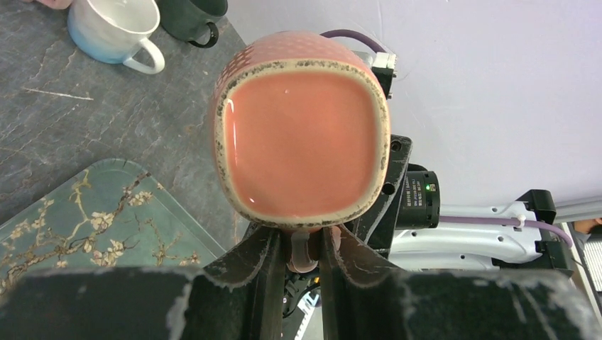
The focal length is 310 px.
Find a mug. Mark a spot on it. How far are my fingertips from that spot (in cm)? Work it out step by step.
Where the fingertips would meet: pixel (301, 209), depth ≈ 14.9 cm
Mug: pixel (111, 26), depth ≈ 36.3 cm
Forward = object depth - fingertip depth = 36.3 - 14.9 = 21.4 cm
Right of the fingertips ≈ -23.0 cm
Down from the fingertips ≈ -19.1 cm
Total distance = √(forward² + right² + down²) = √(21.4² + (-23.0)² + (-19.1)²) = 36.8 cm
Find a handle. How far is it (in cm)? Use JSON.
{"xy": [147, 45], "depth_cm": 39.5}
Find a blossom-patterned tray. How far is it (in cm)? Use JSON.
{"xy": [109, 221], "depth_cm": 37.4}
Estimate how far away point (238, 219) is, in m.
0.52
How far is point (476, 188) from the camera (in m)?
0.70
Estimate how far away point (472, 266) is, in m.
0.39
